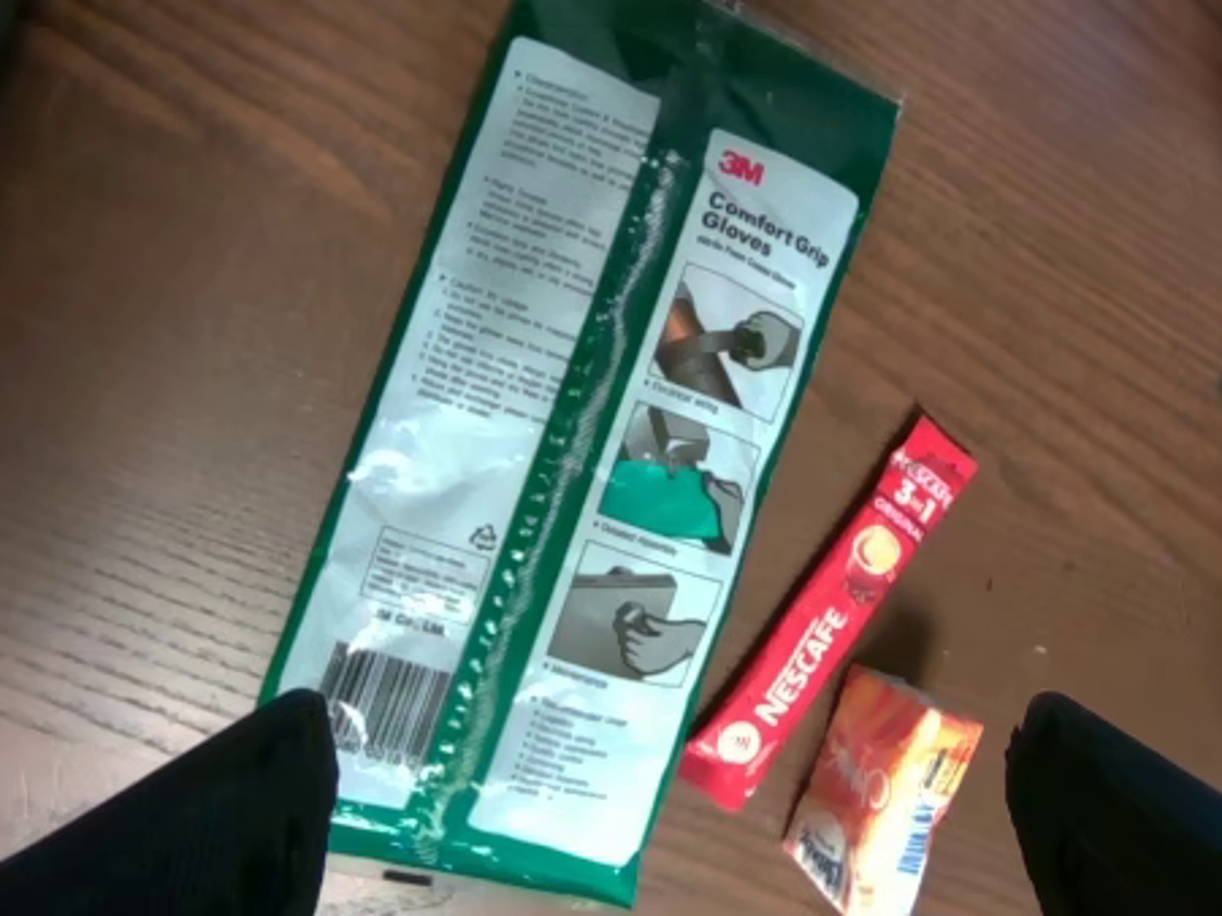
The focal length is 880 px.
Question: Measured side to side, is the barcode at (383, 695) larger than 48mm?
a) Yes b) No
Answer: b

Question: distance camera the barcode at (383, 695)
a) 1435mm b) 821mm c) 469mm d) 268mm
Answer: d

Question: Measure the barcode at (383, 695) to the orange packet at (895, 752), straight line.
a) 89mm b) 163mm
Answer: b

